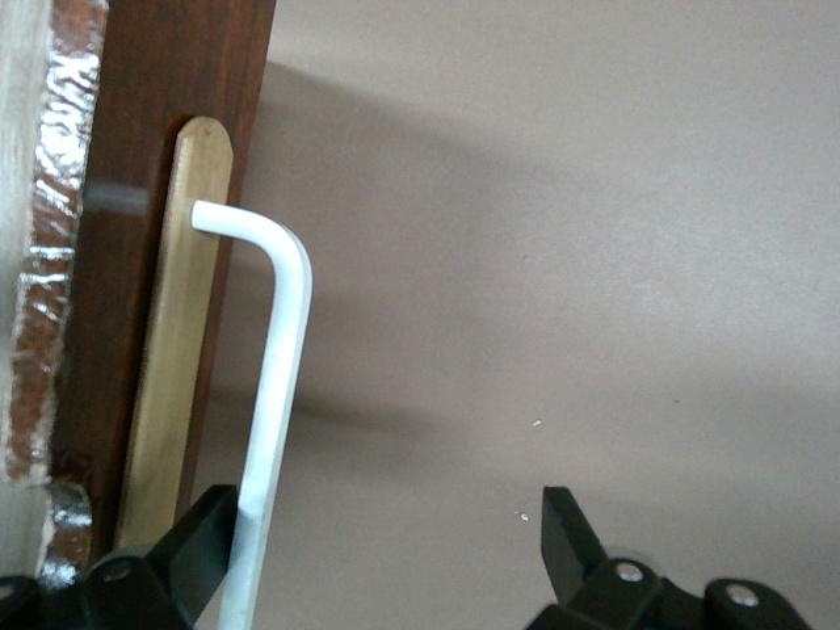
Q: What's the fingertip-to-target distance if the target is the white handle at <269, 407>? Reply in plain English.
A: Distance from the fingertips to the white handle at <269, 407>: 6.0 centimeters.
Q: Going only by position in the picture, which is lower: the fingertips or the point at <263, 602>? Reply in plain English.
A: The point at <263, 602> is lower in the picture.
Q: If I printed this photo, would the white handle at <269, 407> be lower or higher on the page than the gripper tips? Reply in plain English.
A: In the photo, the white handle at <269, 407> appears higher than the gripper tips.
